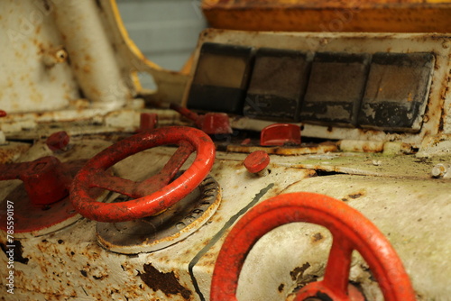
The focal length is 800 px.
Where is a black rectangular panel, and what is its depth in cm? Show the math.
Location: (397, 91)
Edges: (379, 128), (415, 53)
Apparent span = √((415 - 379)² + (128 - 53)²) = 83 px
Physical span ≈ 11.3 cm
Distance from the camera = focal length × physical span / apparent span = 800 × 11.3 / 83 = 108.9 cm
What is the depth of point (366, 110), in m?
1.100
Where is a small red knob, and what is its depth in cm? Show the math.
Location: (280, 134)
Edges: (260, 137), (299, 133)
Apparent span = √((299 - 260)² + (137 - 133)²) = 39 px
Physical span ≈ 5.5 cm
Distance from the camera = focal length × physical span / apparent span = 800 × 5.5 / 39 = 112.8 cm
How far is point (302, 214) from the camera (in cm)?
75.5
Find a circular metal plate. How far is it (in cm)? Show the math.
Location: (162, 223)
Edges: (105, 247), (220, 198)
Apparent span = √((220 - 105)² + (247 - 198)²) = 125 px
Physical span ≈ 15.0 cm
Distance from the camera = focal length × physical span / apparent span = 800 × 15.0 / 125 = 96.0 cm
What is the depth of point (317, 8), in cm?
118.5
